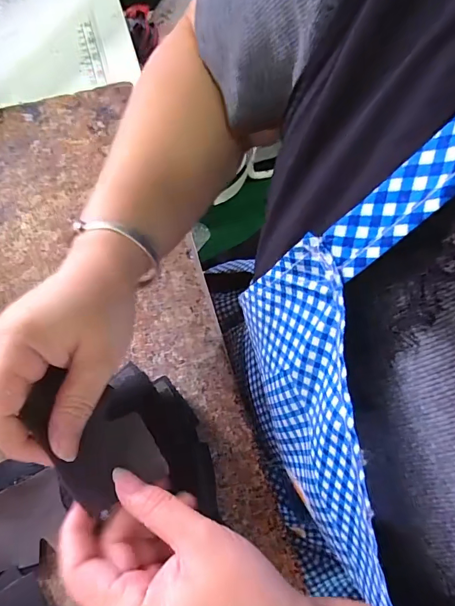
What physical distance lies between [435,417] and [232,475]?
0.600ft

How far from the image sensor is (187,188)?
280 millimetres

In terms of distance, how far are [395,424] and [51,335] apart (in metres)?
0.161

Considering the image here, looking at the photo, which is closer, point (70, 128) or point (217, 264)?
point (70, 128)

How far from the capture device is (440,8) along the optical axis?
6.17 inches

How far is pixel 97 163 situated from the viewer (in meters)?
0.390

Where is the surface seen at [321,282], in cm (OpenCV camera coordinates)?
(3.8, -0.6, 17.8)

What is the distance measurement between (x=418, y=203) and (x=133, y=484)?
174 millimetres

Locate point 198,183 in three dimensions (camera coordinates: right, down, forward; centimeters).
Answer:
(-2.3, -7.7, 28.6)

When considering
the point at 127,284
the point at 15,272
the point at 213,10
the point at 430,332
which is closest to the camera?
the point at 430,332

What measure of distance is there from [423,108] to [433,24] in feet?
0.083

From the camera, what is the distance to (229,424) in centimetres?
31.2

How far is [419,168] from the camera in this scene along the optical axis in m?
0.154

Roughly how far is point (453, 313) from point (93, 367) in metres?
0.158

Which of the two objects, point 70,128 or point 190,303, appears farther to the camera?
point 70,128

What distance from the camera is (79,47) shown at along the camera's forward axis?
0.483 metres

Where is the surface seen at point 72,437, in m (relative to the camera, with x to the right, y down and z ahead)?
(-0.080, 0.070, 0.186)

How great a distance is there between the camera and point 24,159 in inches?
14.89

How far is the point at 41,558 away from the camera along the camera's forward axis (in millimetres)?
244

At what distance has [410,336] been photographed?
0.162 m

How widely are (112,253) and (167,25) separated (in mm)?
815

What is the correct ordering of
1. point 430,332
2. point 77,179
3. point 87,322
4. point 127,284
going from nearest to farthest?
1. point 430,332
2. point 87,322
3. point 127,284
4. point 77,179

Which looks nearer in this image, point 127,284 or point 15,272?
point 127,284
